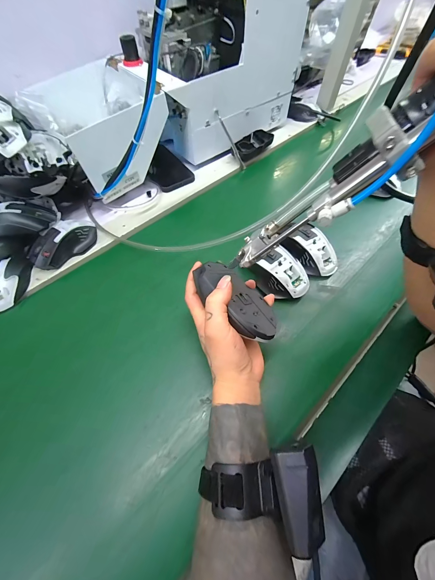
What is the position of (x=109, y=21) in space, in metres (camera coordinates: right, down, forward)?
(-0.195, -0.485, 0.441)

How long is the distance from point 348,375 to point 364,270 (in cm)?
18.9

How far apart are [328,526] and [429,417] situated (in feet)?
0.70

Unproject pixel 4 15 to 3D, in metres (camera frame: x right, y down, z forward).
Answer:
(-0.346, -0.447, 0.397)

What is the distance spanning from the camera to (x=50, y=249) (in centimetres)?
38.9

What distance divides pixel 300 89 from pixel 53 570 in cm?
110.6

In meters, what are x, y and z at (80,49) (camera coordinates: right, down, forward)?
(-0.261, -0.459, 0.466)

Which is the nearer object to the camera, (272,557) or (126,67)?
(272,557)

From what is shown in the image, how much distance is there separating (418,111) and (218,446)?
283 millimetres

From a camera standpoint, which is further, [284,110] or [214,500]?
[284,110]

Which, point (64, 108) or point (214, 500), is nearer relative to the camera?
point (214, 500)

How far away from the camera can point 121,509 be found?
10.09 inches

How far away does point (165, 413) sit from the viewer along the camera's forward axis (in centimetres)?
29.9

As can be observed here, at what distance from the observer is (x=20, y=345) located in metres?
0.34

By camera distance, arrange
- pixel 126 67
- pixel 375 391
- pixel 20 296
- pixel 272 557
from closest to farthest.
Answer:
1. pixel 272 557
2. pixel 375 391
3. pixel 20 296
4. pixel 126 67

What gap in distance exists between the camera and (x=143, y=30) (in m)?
0.46

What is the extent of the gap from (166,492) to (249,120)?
0.67 metres

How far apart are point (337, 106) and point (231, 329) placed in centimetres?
80.9

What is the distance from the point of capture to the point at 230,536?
0.19 metres

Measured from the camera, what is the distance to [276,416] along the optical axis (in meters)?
0.29

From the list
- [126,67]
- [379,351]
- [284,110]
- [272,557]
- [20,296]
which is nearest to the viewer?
[272,557]

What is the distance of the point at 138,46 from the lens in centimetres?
47.6

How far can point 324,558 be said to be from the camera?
1.016ft
